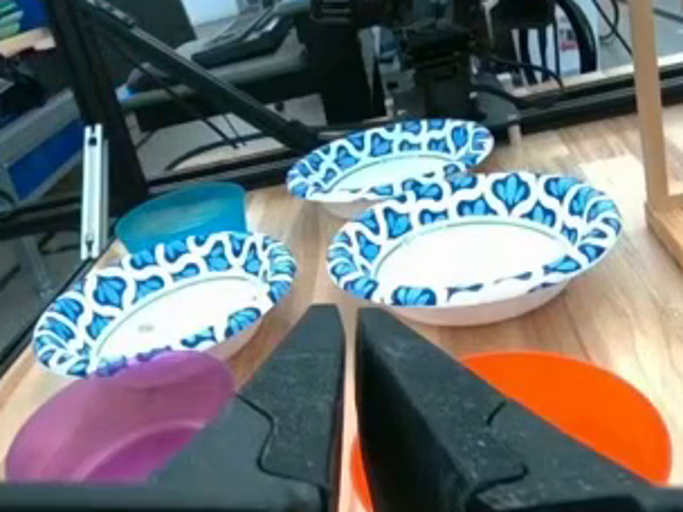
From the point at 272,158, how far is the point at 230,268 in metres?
0.294

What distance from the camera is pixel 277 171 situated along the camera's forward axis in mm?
800

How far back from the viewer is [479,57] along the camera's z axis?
73.8 cm

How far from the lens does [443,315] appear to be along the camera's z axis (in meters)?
0.417

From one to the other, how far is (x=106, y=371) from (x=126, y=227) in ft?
0.906

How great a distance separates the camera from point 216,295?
1.833 ft

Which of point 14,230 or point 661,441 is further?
point 14,230

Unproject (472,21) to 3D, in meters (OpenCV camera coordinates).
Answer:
(0.102, -0.184, 0.569)

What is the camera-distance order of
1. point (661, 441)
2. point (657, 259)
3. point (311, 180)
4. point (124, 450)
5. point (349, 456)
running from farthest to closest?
point (311, 180)
point (657, 259)
point (124, 450)
point (661, 441)
point (349, 456)

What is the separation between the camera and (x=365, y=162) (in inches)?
28.93

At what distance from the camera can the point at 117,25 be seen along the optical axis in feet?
2.418

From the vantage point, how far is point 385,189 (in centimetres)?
58.9

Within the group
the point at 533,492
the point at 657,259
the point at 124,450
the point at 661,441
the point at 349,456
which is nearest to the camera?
the point at 533,492

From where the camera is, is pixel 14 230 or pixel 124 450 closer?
pixel 124 450

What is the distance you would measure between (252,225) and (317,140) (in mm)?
137

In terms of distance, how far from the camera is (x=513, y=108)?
2.478ft

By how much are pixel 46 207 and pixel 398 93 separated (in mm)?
453

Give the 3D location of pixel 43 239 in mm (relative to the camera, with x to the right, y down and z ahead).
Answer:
(-363, -20, 860)

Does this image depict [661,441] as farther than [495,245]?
No

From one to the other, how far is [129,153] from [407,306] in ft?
1.644

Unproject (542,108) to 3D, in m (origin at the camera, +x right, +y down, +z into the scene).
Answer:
(0.209, -0.155, 0.774)

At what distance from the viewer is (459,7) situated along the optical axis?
54.9 cm
